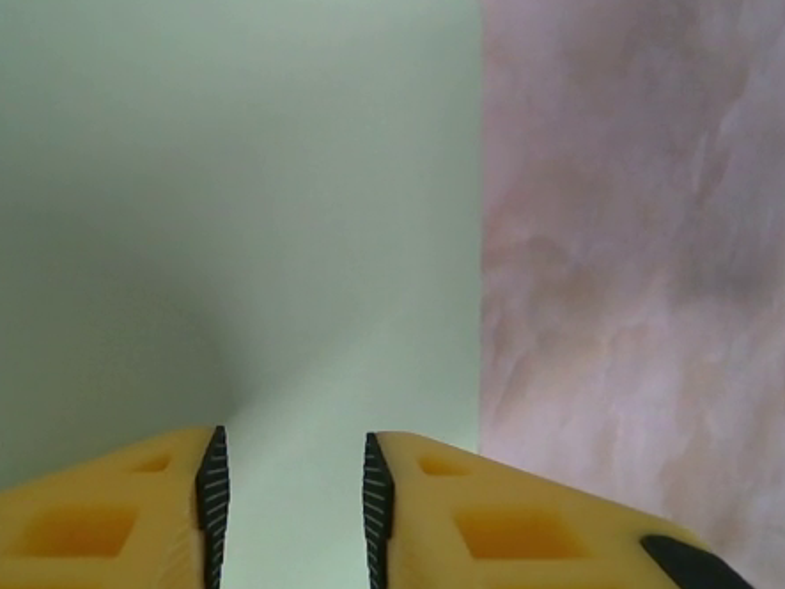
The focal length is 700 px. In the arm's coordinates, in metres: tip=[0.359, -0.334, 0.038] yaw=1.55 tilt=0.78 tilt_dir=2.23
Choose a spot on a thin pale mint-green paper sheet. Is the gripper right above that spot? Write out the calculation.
Thin pale mint-green paper sheet: pixel (225, 123)
Spot straight below the gripper: (219, 425)
Offset right in the image ~ 0.000 m
Offset up in the image ~ 0.048 m
Image right, in the arm's axes = (cos(yaw), sin(yaw)) = (cos(1.55), sin(1.55)) = (0.021, 1.000)
Image up, in the arm's axes = (-sin(yaw), cos(yaw)) = (-1.000, 0.021)
Move = offset right * image right + offset up * image up = 0.000 * (0.021, 1.000) + 0.048 * (-1.000, 0.021) = (-0.048, 0.001) m
Goal = tip + move = (0.359, -0.334) + (-0.048, 0.001) = (0.311, -0.333) m
Distance to move = sqrt((-0.048)**2 + 0.001**2) = 0.048 m
Lined up (within 0.02 m)? 0.048 >= 0.02, so no
